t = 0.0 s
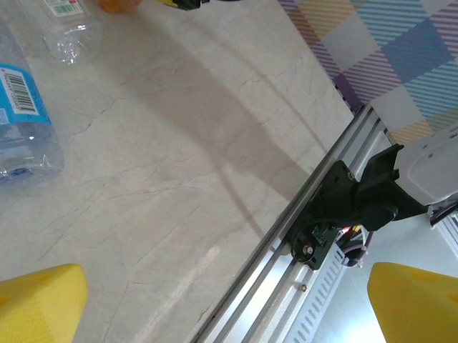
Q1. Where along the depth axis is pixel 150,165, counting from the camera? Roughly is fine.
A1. 318 millimeters

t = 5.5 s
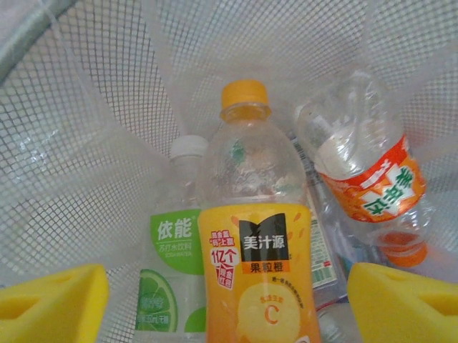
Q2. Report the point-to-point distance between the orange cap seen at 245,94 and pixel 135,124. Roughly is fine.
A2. 69 millimeters

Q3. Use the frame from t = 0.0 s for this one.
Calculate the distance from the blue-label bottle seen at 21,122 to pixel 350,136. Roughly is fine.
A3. 529 millimeters

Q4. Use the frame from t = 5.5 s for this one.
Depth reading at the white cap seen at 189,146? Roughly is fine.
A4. 191 millimeters

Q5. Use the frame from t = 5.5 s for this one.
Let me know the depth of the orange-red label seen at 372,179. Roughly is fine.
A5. 161 millimeters

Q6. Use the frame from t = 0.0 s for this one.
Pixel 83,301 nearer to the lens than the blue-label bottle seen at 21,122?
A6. yes

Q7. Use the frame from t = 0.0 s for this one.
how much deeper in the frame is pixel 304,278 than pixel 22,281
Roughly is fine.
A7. 317 millimeters

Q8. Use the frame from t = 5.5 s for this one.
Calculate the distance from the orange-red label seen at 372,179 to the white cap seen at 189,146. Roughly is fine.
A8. 115 millimeters

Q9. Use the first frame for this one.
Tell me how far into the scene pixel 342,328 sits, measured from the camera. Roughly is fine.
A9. 409 millimeters

